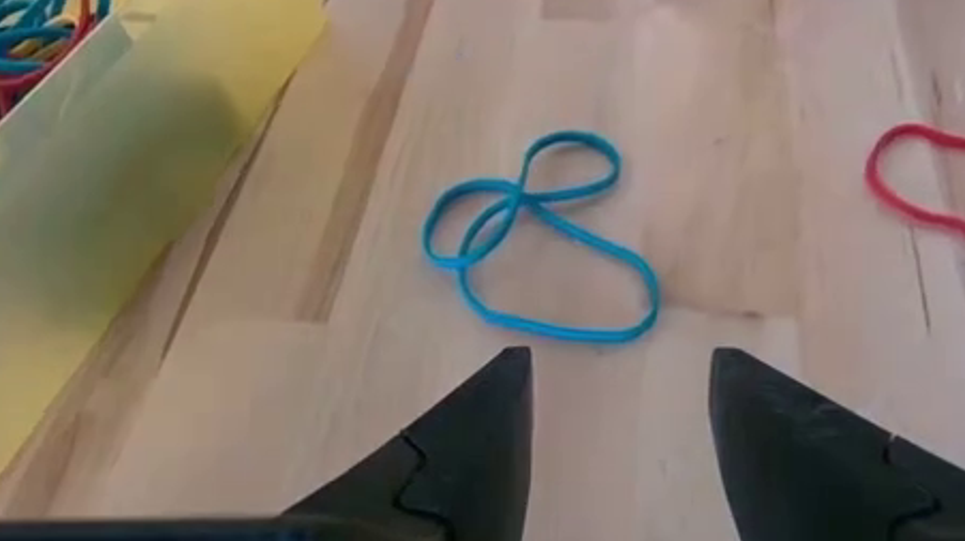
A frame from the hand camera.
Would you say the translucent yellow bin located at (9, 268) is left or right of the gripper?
Left!
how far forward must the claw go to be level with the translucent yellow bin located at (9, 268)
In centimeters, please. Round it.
Looks like 5 centimeters.
